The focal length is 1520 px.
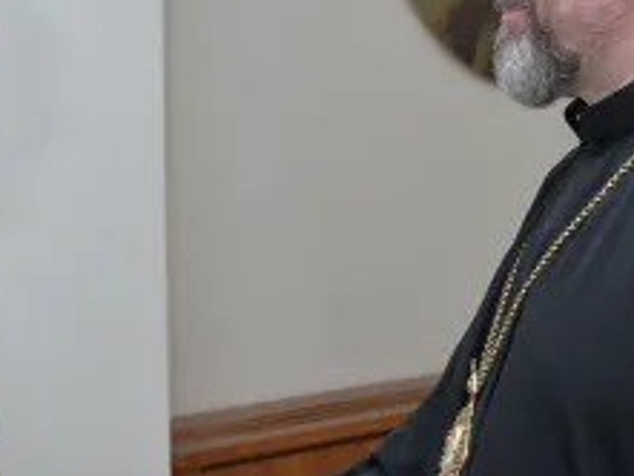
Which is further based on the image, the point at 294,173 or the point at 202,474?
the point at 294,173

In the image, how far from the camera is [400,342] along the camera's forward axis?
4797mm

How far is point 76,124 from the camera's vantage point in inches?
127

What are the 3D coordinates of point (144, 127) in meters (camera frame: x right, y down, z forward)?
(-0.38, -0.25, 3.36)

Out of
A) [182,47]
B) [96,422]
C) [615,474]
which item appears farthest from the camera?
[182,47]

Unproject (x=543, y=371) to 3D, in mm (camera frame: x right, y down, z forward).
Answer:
(236, 140, 1606)

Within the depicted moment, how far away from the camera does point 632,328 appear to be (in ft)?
5.02

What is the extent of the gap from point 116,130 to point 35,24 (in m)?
0.31

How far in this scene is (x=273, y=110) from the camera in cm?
439

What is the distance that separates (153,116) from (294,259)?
3.89 feet

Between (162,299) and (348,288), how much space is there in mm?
1265

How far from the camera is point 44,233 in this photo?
126 inches

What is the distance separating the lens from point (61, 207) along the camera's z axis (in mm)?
3236

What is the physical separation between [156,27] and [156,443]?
3.12 feet

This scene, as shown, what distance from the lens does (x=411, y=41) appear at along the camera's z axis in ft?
15.5

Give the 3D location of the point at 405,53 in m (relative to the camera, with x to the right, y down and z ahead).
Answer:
(0.27, -0.57, 4.72)

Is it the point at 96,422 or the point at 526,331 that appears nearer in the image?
the point at 526,331

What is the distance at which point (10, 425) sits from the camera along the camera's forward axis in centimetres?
323

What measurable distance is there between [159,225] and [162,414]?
442 millimetres

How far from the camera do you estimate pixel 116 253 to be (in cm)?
335

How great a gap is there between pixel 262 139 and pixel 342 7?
0.49 metres

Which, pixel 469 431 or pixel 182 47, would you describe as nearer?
pixel 469 431

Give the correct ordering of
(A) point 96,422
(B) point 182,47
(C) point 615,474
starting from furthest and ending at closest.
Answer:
1. (B) point 182,47
2. (A) point 96,422
3. (C) point 615,474
